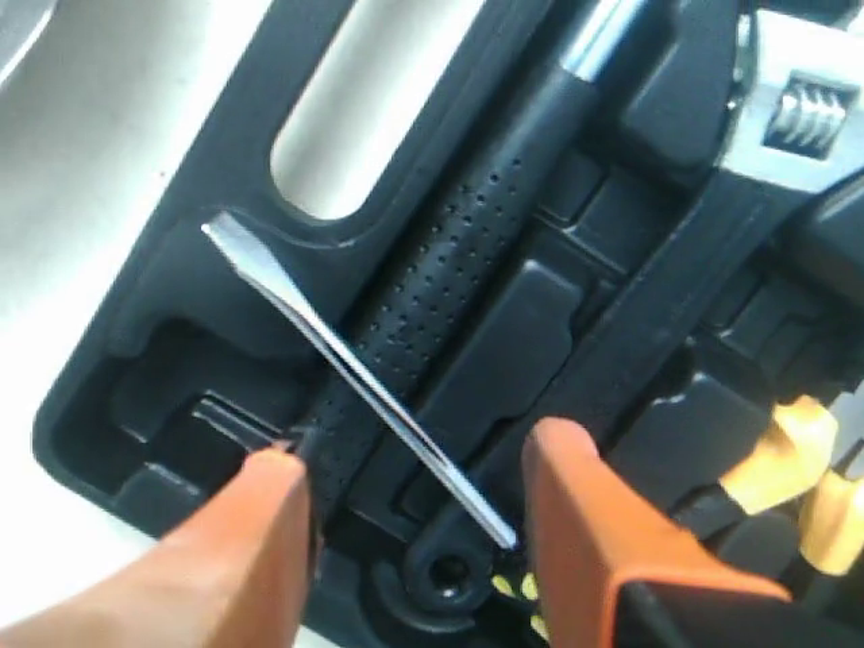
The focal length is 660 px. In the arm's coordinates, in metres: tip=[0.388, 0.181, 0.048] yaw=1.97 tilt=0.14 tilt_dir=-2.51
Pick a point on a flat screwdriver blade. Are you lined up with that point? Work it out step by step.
Flat screwdriver blade: at (339, 354)
Going straight down, the gripper lands at: (430, 409)
Offset right in the image ≈ -0.019 m
Offset up in the image ≈ 0.014 m
Image right, in the arm's axes = (cos(yaw), sin(yaw)) = (cos(1.97), sin(1.97)) = (-0.389, 0.921)
Image up, in the arm's axes = (-sin(yaw), cos(yaw)) = (-0.921, -0.389)
Move = offset right · image right + offset up · image up = -0.019 · (-0.389, 0.921) + 0.014 · (-0.921, -0.389) = (-0.006, -0.023) m
Goal = tip + move = (0.388, 0.181) + (-0.006, -0.023) = (0.382, 0.158) m
Length of the move = √((-0.006)² + (-0.023)²) = 0.024 m
Lined up (within 0.02 m)? 0.024 ≥ 0.02, so no
